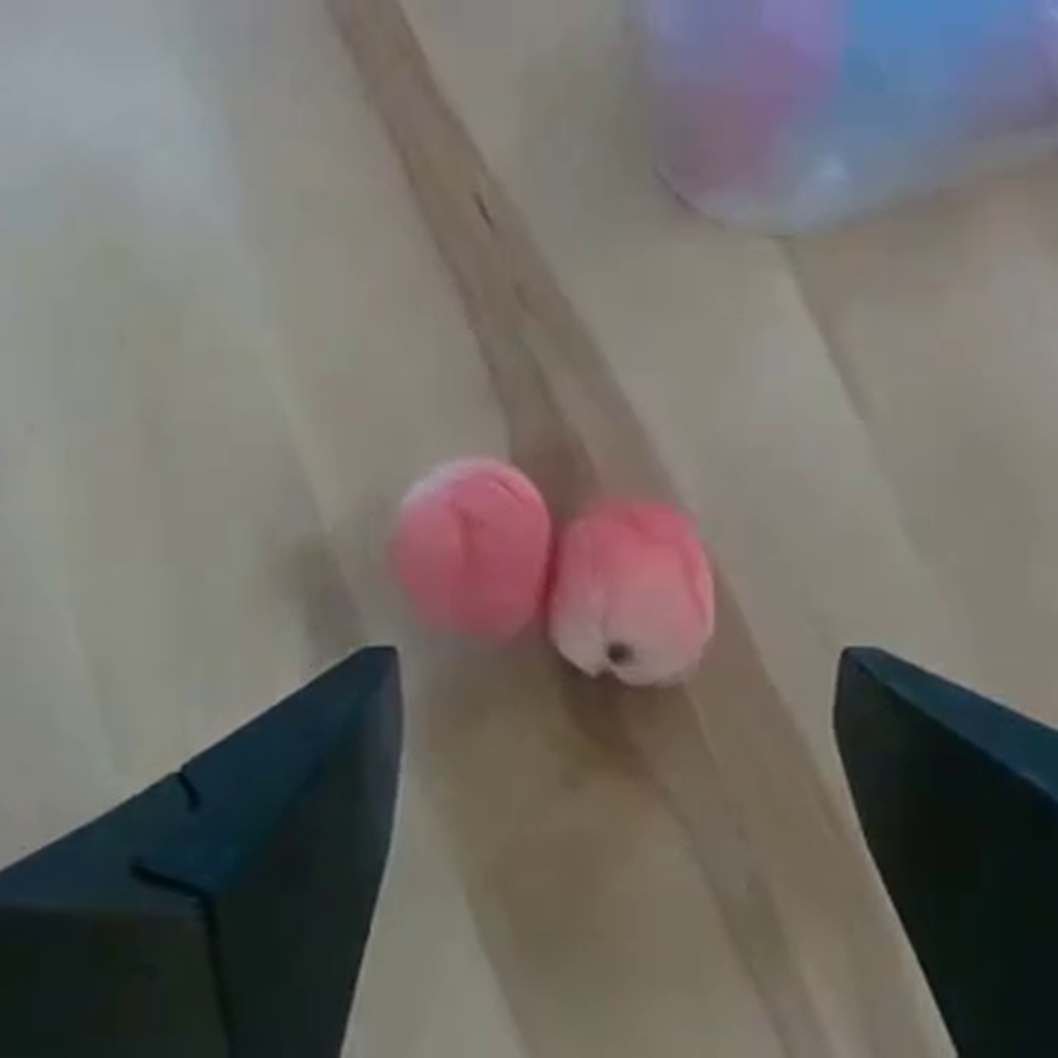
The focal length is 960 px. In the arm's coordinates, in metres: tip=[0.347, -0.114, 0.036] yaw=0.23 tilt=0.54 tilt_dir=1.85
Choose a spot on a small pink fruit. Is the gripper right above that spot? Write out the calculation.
Small pink fruit: pixel (633, 586)
Spot straight below the gripper: (636, 695)
Gap right in the picture ≈ -0.001 m
Gap up in the picture ≈ 0.015 m
Picture right, in the arm's axes = (cos(yaw), sin(yaw)) = (cos(0.23), sin(0.23)) = (0.974, 0.228)
Picture up, in the arm's axes = (-sin(yaw), cos(yaw)) = (-0.228, 0.974)
Move = gap right × picture right + gap up × picture up = -0.001 × (0.974, 0.228) + 0.015 × (-0.228, 0.974) = (-0.004, 0.014) m
Goal = tip + move = (0.347, -0.114) + (-0.004, 0.014) = (0.343, -0.100) m
Distance to move = √((-0.004)² + 0.014²) = 0.015 m
Lined up (within 0.02 m)? 0.015 < 0.02, so yes
